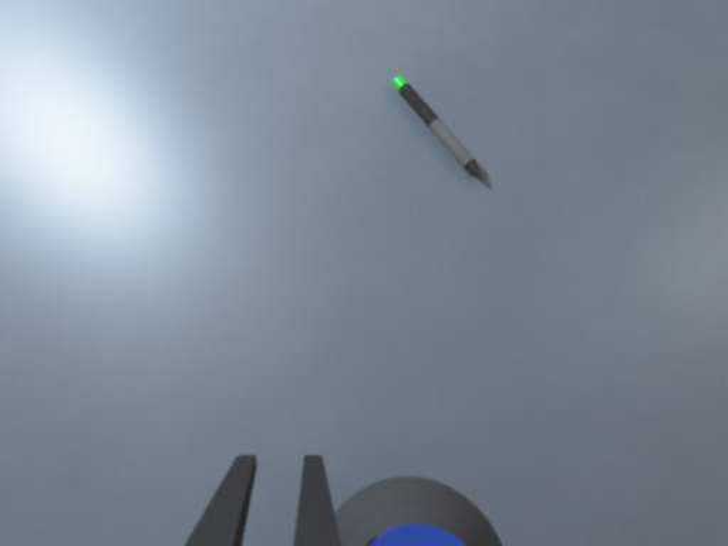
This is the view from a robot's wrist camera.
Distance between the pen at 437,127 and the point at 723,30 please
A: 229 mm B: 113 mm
A
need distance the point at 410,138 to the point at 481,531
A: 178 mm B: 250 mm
B
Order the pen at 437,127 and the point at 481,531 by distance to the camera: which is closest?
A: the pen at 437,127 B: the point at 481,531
B
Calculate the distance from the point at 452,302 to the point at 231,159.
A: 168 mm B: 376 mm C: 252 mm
A
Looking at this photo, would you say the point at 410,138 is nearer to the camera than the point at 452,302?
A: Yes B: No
B
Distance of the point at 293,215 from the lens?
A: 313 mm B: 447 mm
A
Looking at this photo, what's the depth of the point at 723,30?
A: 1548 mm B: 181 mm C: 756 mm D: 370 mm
D
